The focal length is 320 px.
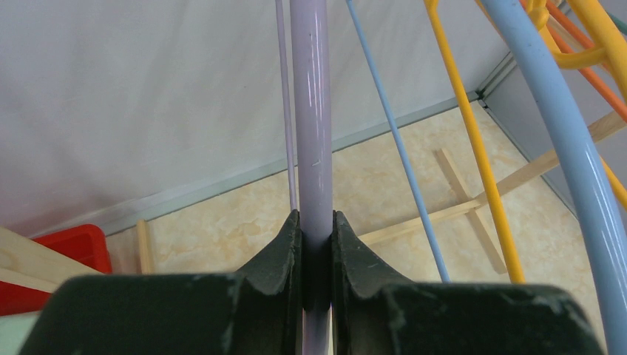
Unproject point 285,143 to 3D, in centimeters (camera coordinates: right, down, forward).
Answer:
(-6.4, -6.4, 60.3)

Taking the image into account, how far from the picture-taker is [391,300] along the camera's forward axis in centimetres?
3.6

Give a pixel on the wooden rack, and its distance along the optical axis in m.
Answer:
(459,185), 0.652 m

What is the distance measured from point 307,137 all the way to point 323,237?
35 mm

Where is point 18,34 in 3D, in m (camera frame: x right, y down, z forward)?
(-0.240, -0.114, 0.253)

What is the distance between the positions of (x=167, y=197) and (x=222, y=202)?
0.092 m

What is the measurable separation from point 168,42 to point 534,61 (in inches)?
13.04

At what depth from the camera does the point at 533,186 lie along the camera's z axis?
0.712m

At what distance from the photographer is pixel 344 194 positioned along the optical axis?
615mm

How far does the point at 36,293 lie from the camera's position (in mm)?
442

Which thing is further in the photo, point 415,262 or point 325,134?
point 415,262

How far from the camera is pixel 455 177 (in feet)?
2.159

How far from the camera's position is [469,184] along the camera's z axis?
68.0 centimetres

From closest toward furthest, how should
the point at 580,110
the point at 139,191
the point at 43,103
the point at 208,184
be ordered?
the point at 43,103 < the point at 139,191 < the point at 208,184 < the point at 580,110

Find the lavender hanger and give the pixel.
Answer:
[310,111]

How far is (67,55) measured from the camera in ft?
0.931

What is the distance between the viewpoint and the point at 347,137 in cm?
67.9

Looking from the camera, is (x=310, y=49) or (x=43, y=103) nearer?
(x=310, y=49)

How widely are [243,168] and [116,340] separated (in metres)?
0.578

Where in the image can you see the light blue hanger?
(573, 148)
